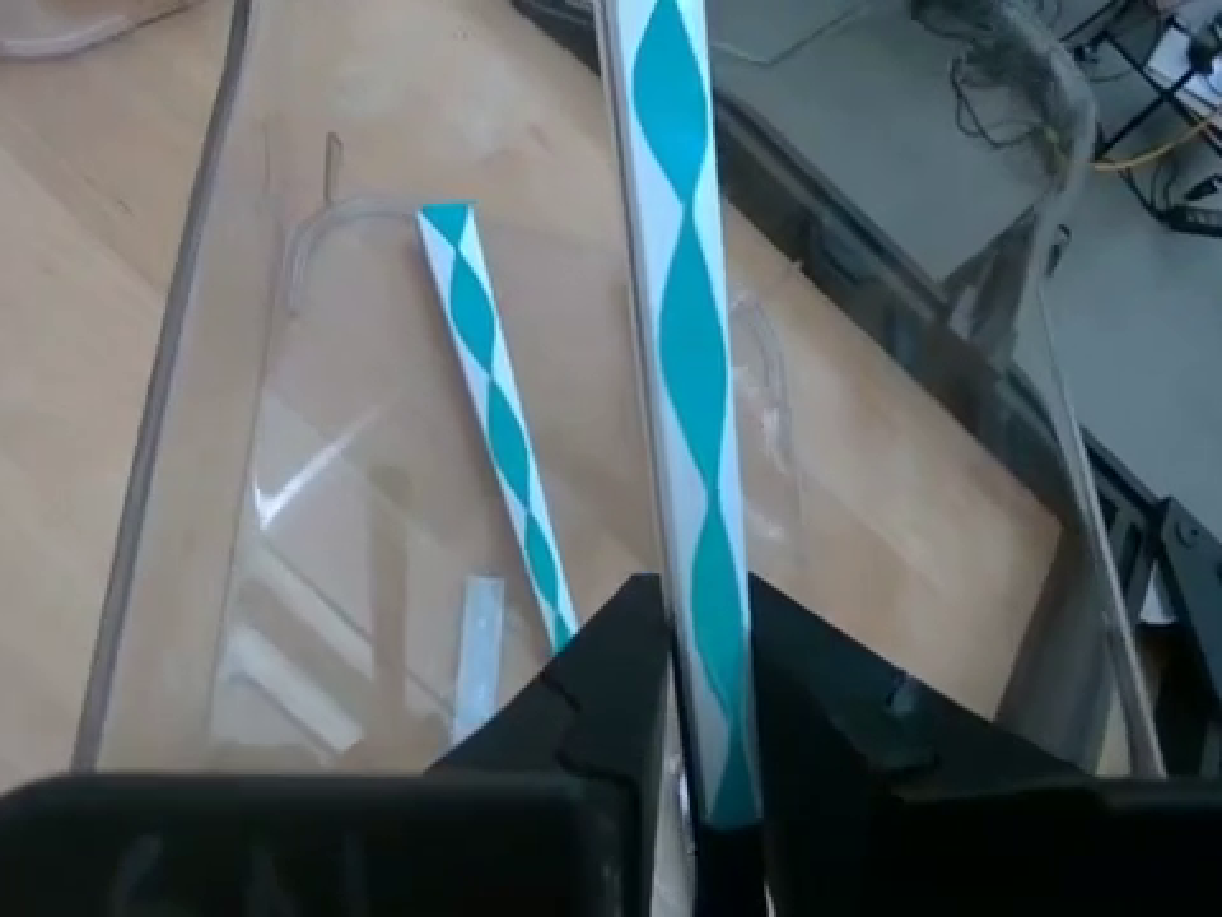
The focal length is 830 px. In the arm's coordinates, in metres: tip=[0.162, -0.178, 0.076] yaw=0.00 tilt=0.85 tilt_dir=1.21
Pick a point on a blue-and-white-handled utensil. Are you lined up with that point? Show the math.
Blue-and-white-handled utensil: pixel (681, 332)
Spot straight below the gripper: (503, 695)
Offset right in the picture: about -0.020 m (as if seen from straight overhead; perspective puts the point's pixel right of the landing spot)
Offset up in the picture: about 0.015 m
Picture right, in the arm's axes = (cos(yaw), sin(yaw)) = (cos(0.00), sin(0.00)) = (1.000, 0.000)
Picture up, in the arm's axes = (-sin(yaw), cos(yaw)) = (0.000, 1.000)
Move = offset right * picture right + offset up * picture up = -0.020 * (1.000, 0.000) + 0.015 * (0.000, 1.000) = (-0.020, 0.015) m
Goal = tip + move = (0.162, -0.178) + (-0.020, 0.015) = (0.142, -0.163) m
Length of the move = sqrt((-0.020)^2 + 0.015^2) = 0.025 m
Lined up (within 0.02 m)? 0.025 >= 0.02, so no
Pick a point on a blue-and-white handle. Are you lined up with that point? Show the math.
Blue-and-white handle: pixel (701, 635)
Spot straight below the gripper: (503, 695)
Offset right in the picture: about -0.011 m (as if seen from straight overhead; perspective puts the point's pixel right of the landing spot)
Offset up in the picture: about -0.009 m (as if seen from straight overhead; perspective puts the point's pixel above the landing spot)
Picture right, in the arm's axes = (cos(yaw), sin(yaw)) = (cos(0.00), sin(0.00)) = (1.000, 0.000)
Picture up, in the arm's axes = (-sin(yaw), cos(yaw)) = (0.000, 1.000)
Move = offset right * picture right + offset up * picture up = -0.011 * (1.000, 0.000) + (-0.009) * (0.000, 1.000) = (-0.011, -0.009) m
Goal = tip + move = (0.162, -0.178) + (-0.011, -0.009) = (0.151, -0.187) m
Length of the move = sqrt((-0.011)^2 + (-0.009)^2) = 0.014 m
Lined up (within 0.02 m)? 0.014 < 0.02, so yes
